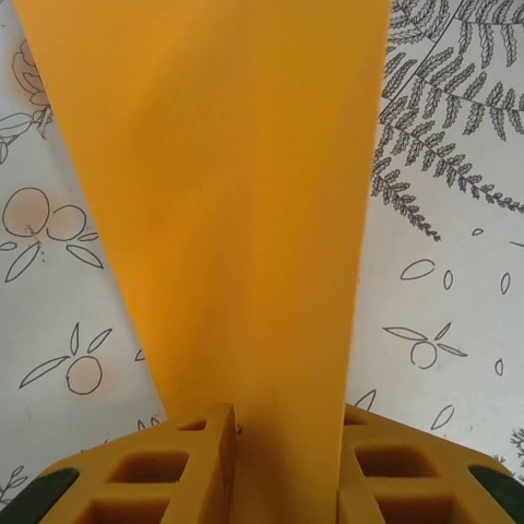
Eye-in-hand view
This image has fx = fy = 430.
> In the end effector frame, what up/down move lines me up with the creased orange paper sheet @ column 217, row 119?
The creased orange paper sheet is 5.8 centimetres up.
> What lateral correction lines the TCP up with the creased orange paper sheet?
About 1.3 centimetres left, I think.
> find the forward offset of the creased orange paper sheet from the fingertips along the approach axis
Close to 4.1 centimetres.
